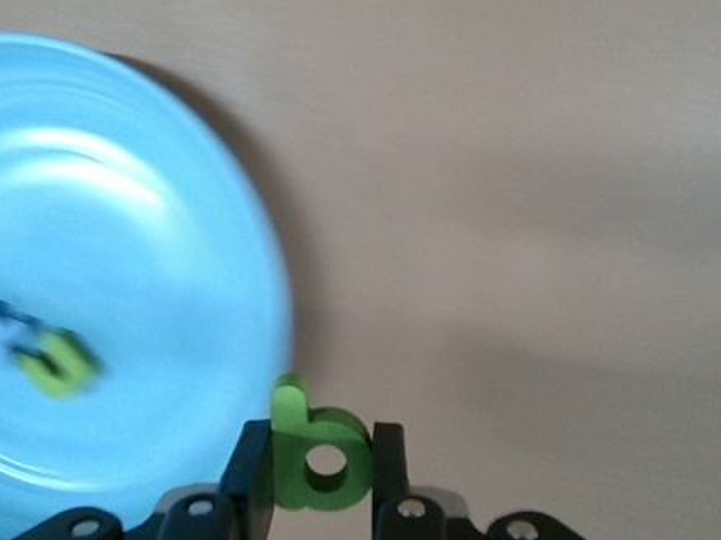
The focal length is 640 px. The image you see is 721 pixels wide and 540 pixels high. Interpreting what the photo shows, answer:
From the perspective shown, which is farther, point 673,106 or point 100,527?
point 673,106

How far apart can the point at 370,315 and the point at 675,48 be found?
144mm

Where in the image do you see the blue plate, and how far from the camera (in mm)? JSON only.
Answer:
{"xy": [75, 201], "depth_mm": 244}

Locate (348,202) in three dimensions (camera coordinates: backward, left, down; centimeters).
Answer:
(-23.9, 0.4, -2.5)

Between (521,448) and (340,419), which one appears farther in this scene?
(521,448)

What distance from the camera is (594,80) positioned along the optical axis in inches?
8.72

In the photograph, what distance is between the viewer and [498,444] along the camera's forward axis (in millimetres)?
252

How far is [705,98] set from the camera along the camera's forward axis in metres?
0.22

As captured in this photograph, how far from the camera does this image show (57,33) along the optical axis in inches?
9.40

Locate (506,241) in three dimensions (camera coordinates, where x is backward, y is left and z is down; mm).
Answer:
(-236, -54, -11)

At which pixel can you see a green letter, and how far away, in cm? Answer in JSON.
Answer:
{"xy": [58, 361], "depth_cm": 25.6}

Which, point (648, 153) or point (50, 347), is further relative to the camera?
point (50, 347)

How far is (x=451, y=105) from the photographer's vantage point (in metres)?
0.23

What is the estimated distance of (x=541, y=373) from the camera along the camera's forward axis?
245 millimetres

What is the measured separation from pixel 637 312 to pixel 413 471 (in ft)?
0.35

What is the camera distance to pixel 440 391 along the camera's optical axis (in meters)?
0.25

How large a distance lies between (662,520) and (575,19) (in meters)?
0.19

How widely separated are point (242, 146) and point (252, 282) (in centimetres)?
5.1

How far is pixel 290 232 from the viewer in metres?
0.24
